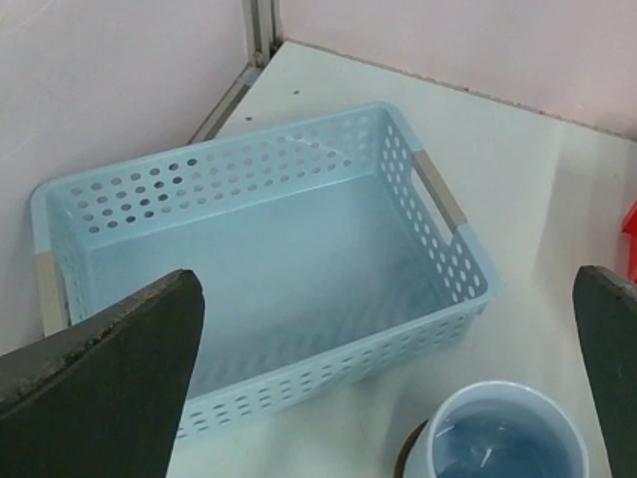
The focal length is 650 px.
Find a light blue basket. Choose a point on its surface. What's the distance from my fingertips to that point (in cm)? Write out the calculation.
Where the fingertips would meet: at (386, 287), depth ~ 14.9 cm
Light blue basket: at (306, 211), depth ~ 58.5 cm
Forward = object depth - fingertip depth = 58.5 - 14.9 = 43.6 cm
Right of the fingertips ~ -7.6 cm
Down from the fingertips ~ -1.2 cm
Distance = sqrt(forward**2 + right**2 + down**2) = sqrt(43.6**2 + (-7.6)**2 + (-1.2)**2) = 44.3 cm
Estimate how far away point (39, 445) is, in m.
0.083
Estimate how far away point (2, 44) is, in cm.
41.1
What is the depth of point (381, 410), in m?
0.480
